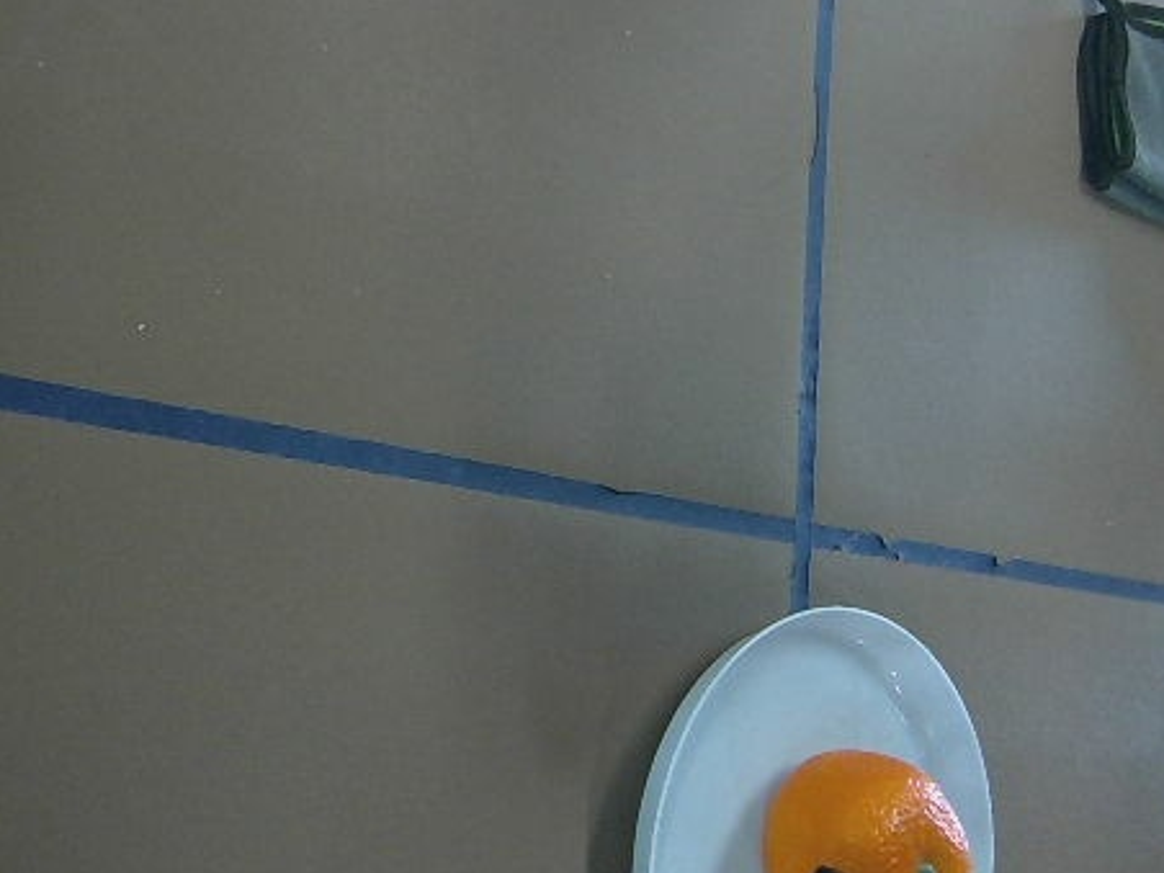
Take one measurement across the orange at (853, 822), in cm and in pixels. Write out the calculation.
Physical size ≈ 7.1 cm
Endpoints: (766, 822), (959, 822)
Size in the image = 959 − 766 = 193 px
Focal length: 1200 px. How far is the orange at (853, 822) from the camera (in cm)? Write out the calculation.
Distance = focal length × physical size / size in the image = 1200 × 7.1 / 193 = 44.1 cm
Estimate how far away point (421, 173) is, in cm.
41.9
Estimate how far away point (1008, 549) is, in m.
0.567
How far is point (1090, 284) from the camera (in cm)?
63.7
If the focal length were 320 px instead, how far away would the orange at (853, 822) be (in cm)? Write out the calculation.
Distance = focal length × physical size / size in the image = 320 × 7.1 / 193 = 11.8 cm
